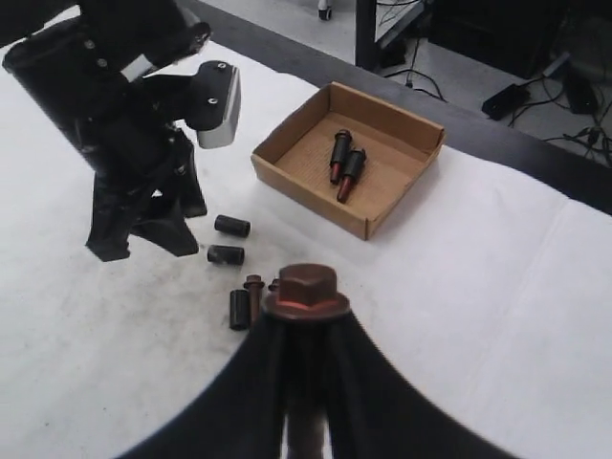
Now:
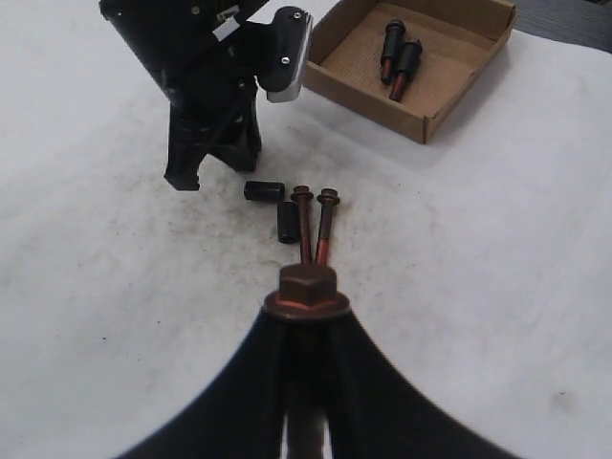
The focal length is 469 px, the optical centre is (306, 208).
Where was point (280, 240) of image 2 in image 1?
[231, 327]
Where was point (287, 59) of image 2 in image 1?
moved
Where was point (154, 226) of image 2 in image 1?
[107, 308]
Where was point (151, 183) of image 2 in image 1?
[105, 264]
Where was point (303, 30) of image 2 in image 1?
moved
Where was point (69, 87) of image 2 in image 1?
[32, 165]
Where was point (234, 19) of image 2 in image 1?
moved
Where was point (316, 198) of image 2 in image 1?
[268, 287]
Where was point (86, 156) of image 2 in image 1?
[43, 234]
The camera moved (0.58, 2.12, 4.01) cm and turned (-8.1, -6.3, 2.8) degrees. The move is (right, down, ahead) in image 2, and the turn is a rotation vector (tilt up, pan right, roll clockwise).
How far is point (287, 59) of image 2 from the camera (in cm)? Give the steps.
In image 1: it moved, so can't triangulate
Estimated depth ≈ 32.2 cm
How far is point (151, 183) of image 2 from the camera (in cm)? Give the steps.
In image 1: (105, 264)
Lens distortion: small
Corrected for the turn = (105, 264) rotated by (8.1, 6.3, -2.8) degrees = (166, 205)
Shift in y = 205 - 183 = 22 px
Pixels from centre = 205 - 208 = -3 px
Depth = (focal length × move down - pixels from centre × move ahead) / shift = (469 × 2.12 - (-3) × 4.01) / 22 = (994.28 - (-12.03)) / 22 = 1006.31 / 22 = 45.7 cm
